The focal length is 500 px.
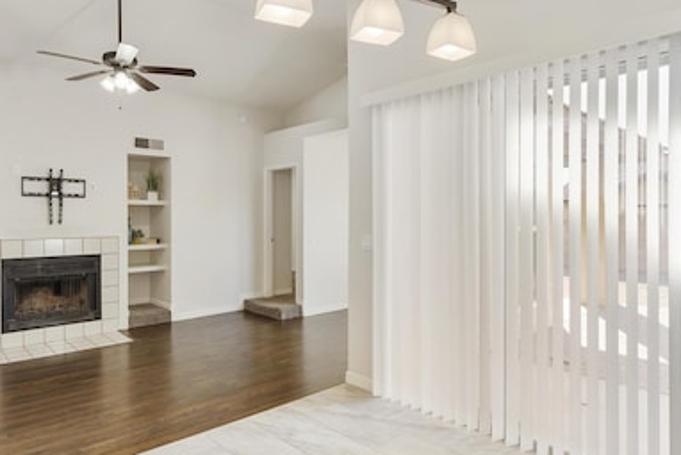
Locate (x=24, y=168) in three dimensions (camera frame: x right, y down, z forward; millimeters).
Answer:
(-3565, -667, 5614)

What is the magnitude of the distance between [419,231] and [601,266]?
1262 mm

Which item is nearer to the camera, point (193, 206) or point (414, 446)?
point (414, 446)

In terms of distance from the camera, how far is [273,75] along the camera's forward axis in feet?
22.8

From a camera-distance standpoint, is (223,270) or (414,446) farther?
(223,270)

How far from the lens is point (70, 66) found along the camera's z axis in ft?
18.9

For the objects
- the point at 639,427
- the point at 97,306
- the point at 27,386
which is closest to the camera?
the point at 639,427

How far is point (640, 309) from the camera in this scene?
2.59 metres

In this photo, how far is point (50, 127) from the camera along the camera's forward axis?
5800 millimetres

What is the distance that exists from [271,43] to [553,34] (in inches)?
159

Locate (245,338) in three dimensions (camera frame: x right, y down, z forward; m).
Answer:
(-1.13, 1.30, 5.94)

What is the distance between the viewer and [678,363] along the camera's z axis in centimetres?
248

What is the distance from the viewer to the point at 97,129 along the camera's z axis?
243 inches

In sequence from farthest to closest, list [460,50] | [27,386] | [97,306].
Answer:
1. [97,306]
2. [27,386]
3. [460,50]

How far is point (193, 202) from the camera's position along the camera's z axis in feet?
23.4

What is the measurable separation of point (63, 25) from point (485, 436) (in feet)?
17.5

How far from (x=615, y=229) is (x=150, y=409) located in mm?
3372

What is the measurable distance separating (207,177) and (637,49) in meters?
5.85

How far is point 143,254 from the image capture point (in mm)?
7247

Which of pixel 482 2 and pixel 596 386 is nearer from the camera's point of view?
pixel 596 386

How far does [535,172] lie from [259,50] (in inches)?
172

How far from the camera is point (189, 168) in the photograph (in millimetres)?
7077

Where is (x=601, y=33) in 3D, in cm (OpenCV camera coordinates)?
(136, -101, 262)
